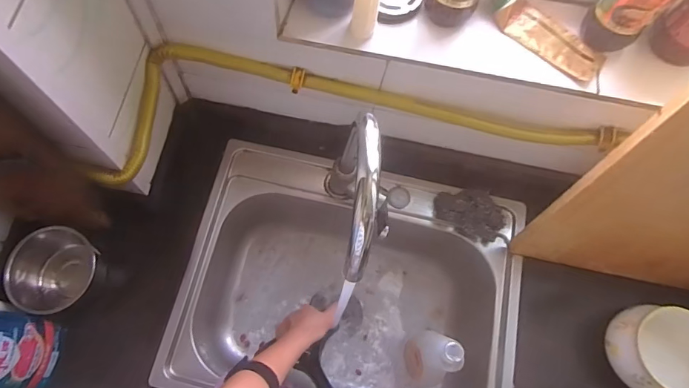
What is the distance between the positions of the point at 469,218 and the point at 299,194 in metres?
0.300

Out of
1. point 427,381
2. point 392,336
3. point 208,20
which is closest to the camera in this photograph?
point 208,20

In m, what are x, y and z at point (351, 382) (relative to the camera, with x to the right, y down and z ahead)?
(0.011, 0.370, 0.820)

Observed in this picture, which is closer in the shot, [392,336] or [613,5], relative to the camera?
[613,5]

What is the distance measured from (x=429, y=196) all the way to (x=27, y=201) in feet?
2.128

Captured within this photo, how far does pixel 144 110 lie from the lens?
0.583m

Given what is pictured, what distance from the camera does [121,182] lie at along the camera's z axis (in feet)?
1.870

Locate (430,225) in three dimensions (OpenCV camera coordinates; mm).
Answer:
(150, 58, 789)

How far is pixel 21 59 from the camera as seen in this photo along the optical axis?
0.352 metres

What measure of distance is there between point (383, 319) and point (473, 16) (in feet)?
1.865

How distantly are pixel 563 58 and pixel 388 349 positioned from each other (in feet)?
1.924

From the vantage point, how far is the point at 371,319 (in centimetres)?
86.6

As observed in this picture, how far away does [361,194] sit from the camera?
405 millimetres

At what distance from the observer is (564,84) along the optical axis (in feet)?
1.874

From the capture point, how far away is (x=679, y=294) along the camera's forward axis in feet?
2.518

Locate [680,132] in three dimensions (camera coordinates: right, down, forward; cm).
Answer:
(33.9, -6.1, 48.4)

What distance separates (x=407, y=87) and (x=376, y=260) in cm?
41.0

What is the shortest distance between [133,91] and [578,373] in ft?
2.651

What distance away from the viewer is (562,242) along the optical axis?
69.8cm

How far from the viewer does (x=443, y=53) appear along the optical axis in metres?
0.576

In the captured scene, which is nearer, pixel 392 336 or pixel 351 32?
pixel 351 32

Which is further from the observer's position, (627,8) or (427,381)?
(427,381)

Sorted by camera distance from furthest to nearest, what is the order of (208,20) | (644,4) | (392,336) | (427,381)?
(392,336), (427,381), (208,20), (644,4)
